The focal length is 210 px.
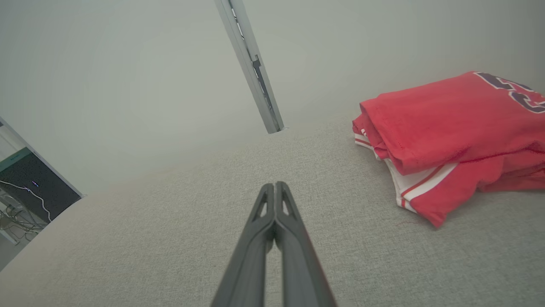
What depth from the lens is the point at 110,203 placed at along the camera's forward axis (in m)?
0.496

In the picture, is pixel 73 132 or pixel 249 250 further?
pixel 73 132

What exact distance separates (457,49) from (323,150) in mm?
635

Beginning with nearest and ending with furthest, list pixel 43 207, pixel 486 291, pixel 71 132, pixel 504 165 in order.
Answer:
pixel 486 291, pixel 504 165, pixel 71 132, pixel 43 207

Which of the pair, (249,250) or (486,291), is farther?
(486,291)

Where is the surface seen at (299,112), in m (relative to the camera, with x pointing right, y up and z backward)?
(0.101, 0.205, -0.764)

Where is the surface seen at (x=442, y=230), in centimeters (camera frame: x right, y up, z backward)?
(16.0, -5.7, -19.3)

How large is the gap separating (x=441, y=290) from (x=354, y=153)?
0.648ft

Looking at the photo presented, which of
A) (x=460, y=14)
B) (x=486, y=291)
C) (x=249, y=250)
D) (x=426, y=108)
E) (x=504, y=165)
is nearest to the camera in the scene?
(x=249, y=250)

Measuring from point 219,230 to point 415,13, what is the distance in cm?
76.3

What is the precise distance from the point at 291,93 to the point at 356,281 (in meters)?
0.652

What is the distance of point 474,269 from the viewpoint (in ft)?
0.532

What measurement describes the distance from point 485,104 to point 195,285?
1.198 ft

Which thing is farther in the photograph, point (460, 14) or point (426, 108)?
point (460, 14)

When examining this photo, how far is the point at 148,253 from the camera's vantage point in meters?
0.296

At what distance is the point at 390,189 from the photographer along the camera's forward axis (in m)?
0.245

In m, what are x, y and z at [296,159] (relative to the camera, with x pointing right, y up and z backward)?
(0.042, 0.016, -0.355)

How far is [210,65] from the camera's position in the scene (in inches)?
26.95

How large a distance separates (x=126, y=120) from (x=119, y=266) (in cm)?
68.6

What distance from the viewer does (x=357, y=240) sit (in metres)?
0.213

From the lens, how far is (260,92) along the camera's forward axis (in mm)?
730

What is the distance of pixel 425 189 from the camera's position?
0.206 metres

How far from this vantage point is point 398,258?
18.8cm
